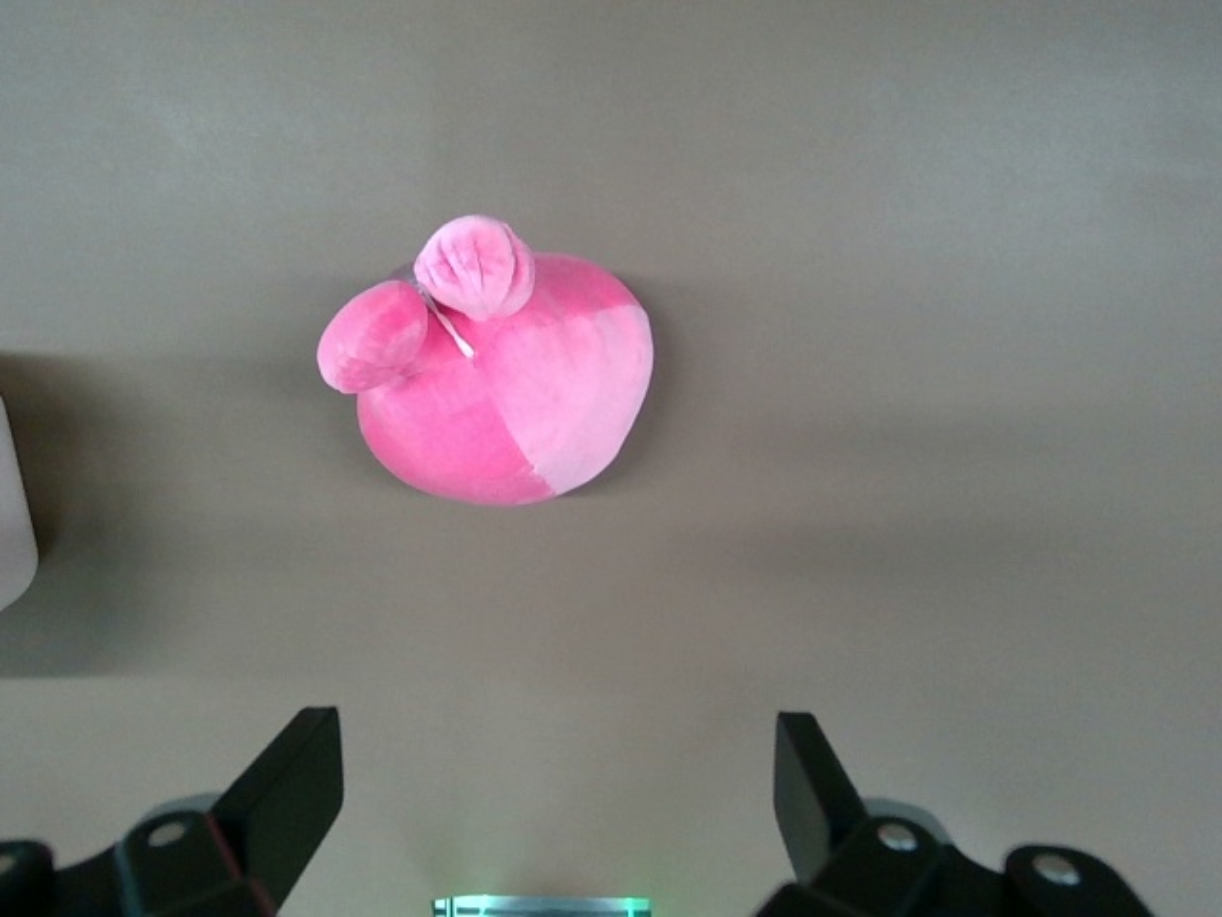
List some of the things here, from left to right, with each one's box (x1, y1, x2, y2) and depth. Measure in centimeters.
- white plastic object: [0, 399, 38, 611]; 51.8 cm
- pink plush toy: [317, 216, 653, 504]; 37.9 cm

